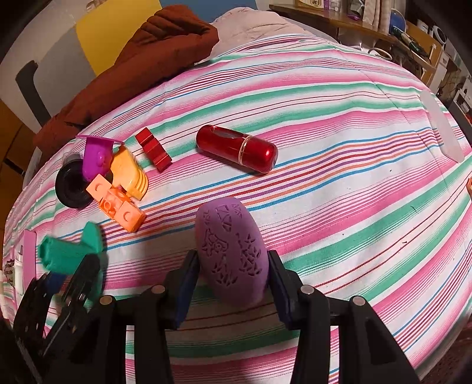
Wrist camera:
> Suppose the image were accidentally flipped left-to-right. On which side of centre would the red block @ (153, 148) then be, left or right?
right
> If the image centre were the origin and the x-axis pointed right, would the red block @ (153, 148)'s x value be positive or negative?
negative
